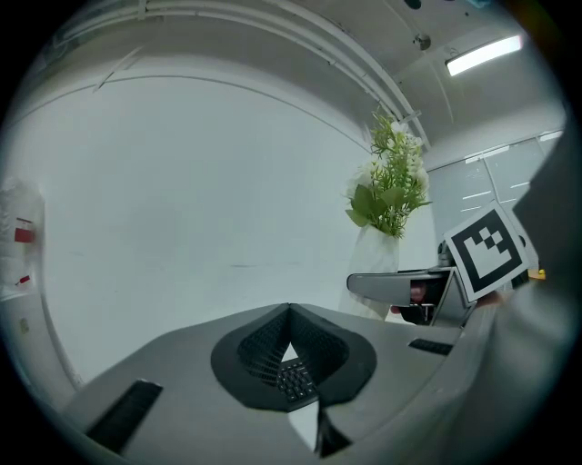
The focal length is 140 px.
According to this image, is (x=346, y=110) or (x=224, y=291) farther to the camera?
(x=346, y=110)

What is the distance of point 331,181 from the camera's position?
978 mm

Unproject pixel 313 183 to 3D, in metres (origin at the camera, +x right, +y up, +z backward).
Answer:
(0.143, 0.333, -0.883)

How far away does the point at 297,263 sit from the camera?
0.734m

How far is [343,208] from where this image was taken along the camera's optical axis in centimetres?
98.9

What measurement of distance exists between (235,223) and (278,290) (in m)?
0.387

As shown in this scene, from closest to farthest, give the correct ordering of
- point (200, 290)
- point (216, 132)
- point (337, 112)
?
1. point (200, 290)
2. point (216, 132)
3. point (337, 112)

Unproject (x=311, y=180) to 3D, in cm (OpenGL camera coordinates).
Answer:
(13.0, 35.1, -87.9)

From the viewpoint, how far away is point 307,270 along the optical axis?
75.7cm

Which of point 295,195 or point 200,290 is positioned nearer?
point 200,290

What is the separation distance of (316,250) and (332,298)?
0.341m

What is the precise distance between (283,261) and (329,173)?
0.742m

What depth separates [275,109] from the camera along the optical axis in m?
0.847

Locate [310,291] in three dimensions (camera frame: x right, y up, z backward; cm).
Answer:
(10.6, -34.2, -74.5)

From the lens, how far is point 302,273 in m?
0.738

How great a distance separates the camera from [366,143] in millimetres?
1473

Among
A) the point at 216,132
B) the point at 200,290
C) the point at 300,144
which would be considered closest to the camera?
the point at 200,290

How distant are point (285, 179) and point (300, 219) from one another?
0.256 meters

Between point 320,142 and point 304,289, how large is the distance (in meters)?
1.120

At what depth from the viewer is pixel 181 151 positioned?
520 millimetres

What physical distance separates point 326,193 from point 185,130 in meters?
0.952

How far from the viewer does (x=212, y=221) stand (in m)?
0.563

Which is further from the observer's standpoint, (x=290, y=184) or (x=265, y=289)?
(x=290, y=184)
